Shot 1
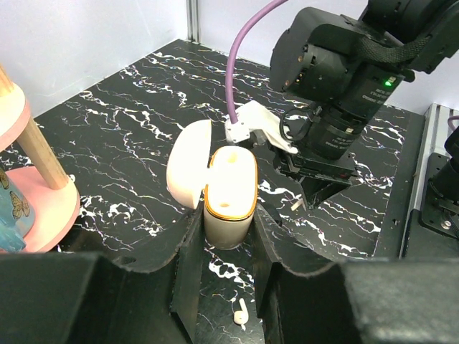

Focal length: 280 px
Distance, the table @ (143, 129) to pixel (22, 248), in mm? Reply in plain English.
Looks like 320 mm.

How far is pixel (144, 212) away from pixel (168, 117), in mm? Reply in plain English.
About 253 mm apart.

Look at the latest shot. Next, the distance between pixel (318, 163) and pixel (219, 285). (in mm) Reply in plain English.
The distance is about 212 mm.

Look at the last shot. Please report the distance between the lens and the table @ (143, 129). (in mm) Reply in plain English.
Its depth is about 586 mm.

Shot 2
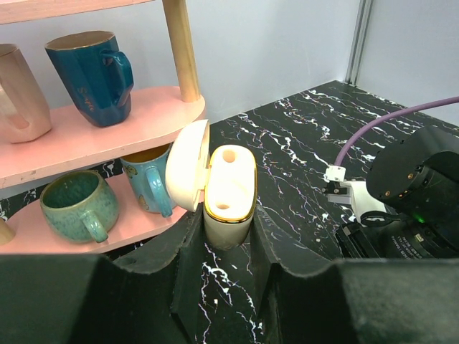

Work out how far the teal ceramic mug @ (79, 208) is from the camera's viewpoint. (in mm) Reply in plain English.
399 mm, roughly.

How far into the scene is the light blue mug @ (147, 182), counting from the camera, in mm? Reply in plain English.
It's roughly 434 mm from the lens.

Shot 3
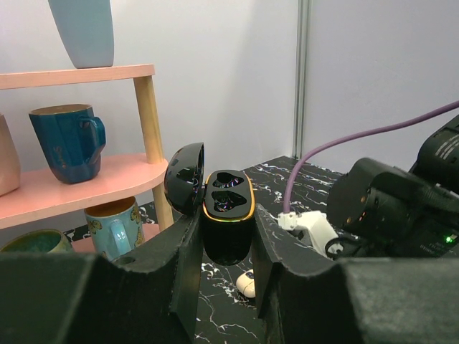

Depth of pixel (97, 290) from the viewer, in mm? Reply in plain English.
Pixel (97, 290) sits about 34 mm away.

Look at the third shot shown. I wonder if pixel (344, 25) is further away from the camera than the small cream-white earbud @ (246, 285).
Yes.

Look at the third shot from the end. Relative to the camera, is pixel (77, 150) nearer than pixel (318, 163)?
No.

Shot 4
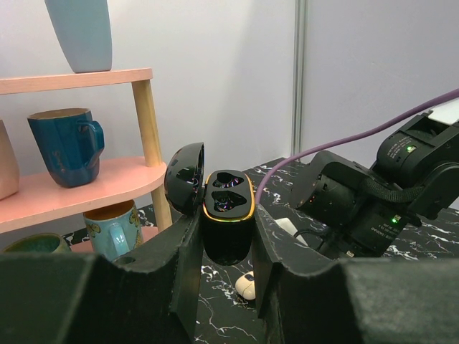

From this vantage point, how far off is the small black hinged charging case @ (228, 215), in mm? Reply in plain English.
The small black hinged charging case @ (228, 215) sits about 116 mm away.

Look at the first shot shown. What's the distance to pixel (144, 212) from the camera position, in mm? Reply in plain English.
Roughly 450 mm.

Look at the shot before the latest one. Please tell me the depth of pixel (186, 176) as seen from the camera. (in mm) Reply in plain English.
I'd estimate 113 mm.

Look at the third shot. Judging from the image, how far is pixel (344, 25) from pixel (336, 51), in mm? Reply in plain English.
approx 73 mm

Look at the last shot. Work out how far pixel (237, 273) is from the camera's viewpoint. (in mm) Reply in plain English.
515 mm from the camera.

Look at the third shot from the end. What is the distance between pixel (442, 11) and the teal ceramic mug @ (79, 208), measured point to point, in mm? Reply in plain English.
Approximately 893 mm.

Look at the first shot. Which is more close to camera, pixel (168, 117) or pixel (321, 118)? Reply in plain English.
Pretty sure it's pixel (321, 118).

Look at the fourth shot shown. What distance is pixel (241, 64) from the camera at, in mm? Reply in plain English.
841 mm or so.

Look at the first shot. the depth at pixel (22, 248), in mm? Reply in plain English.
Around 335 mm.

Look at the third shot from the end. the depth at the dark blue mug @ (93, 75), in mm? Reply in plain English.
341 mm or so.

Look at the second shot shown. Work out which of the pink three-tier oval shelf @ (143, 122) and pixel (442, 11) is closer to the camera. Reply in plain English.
I'd say the pink three-tier oval shelf @ (143, 122).

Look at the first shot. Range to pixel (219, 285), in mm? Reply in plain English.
Pixel (219, 285) sits about 380 mm away.

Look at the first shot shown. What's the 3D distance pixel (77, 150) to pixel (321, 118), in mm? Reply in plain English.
The distance is about 461 mm.

